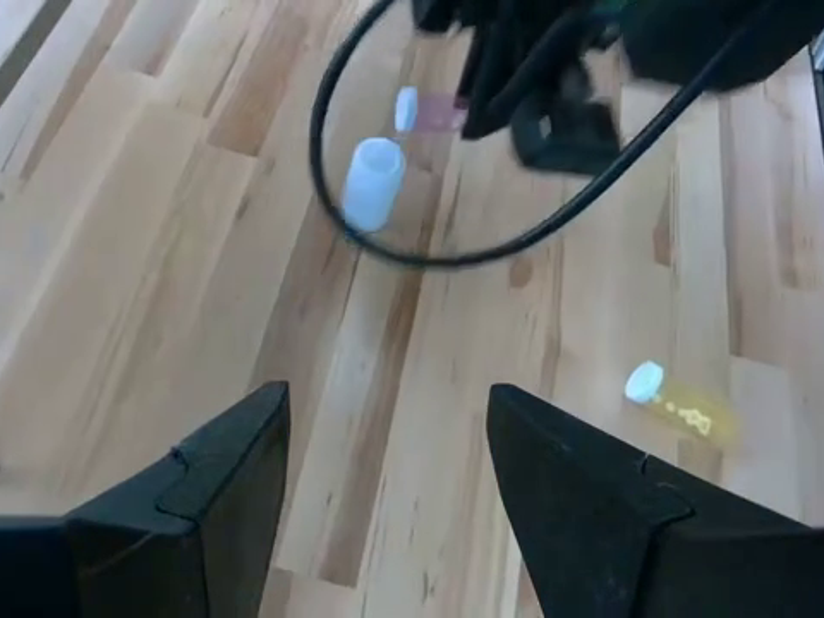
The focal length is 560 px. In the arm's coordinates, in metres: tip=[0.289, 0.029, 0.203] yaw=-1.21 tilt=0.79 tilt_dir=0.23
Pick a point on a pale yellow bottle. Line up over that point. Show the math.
Pale yellow bottle: at (694, 412)
Spot straight below the gripper: (317, 511)
Offset right in the picture ≈ 0.246 m
Offset up in the picture ≈ 0.063 m
Picture right, in the arm's axes = (cos(yaw), sin(yaw)) = (cos(-1.21), sin(-1.21)) = (0.353, -0.936)
Picture up, in the arm's axes = (-sin(yaw), cos(yaw)) = (0.936, 0.353)
Move = offset right × picture right + offset up × picture up = 0.246 × (0.353, -0.936) + 0.063 × (0.936, 0.353) = (0.146, -0.208) m
New position = tip + move = (0.289, 0.029) + (0.146, -0.208) = (0.435, -0.179) m
Distance to move = √(0.146² + (-0.208)²) = 0.254 m
Lined up already (within 0.02 m)? 0.254 ≥ 0.02, so no
